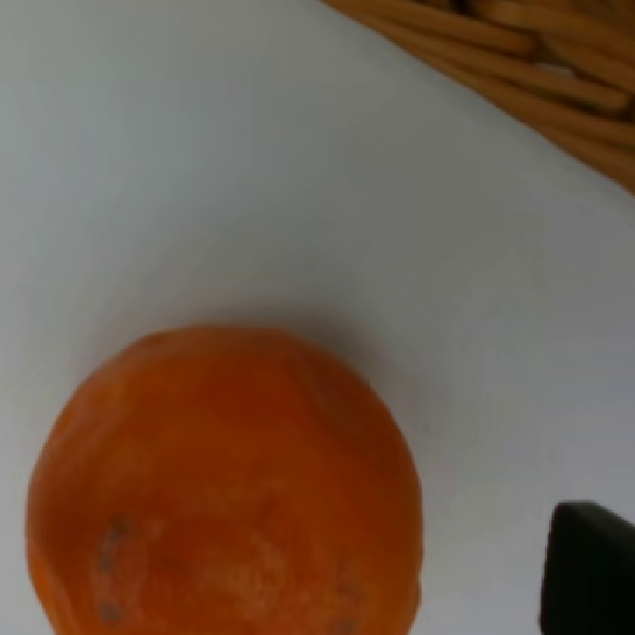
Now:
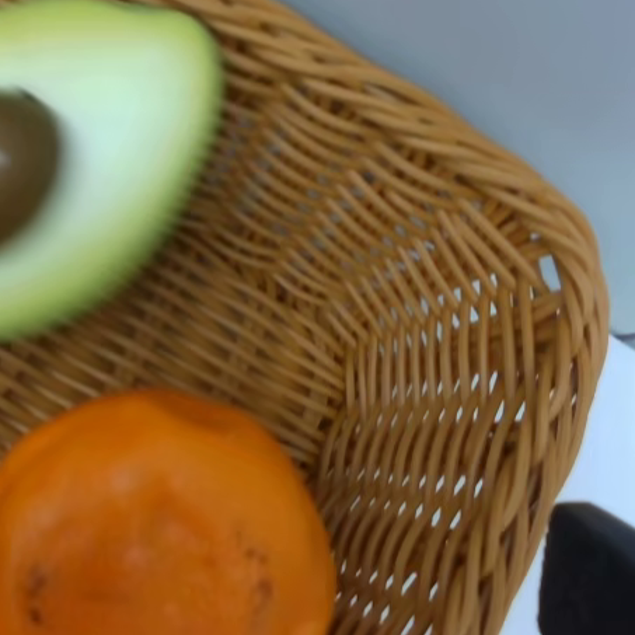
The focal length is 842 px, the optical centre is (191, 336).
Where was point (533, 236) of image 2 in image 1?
out of view
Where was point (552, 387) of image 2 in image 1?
out of view
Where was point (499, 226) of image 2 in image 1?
out of view
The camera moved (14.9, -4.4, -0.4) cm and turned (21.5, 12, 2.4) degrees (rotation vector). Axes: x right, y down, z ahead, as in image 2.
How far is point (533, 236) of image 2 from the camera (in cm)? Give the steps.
Same point in image 1: out of view, so can't triangulate
Depth ≈ 19.3 cm
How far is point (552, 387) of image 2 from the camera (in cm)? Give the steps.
Same point in image 1: out of view, so can't triangulate
Depth ≈ 18.2 cm
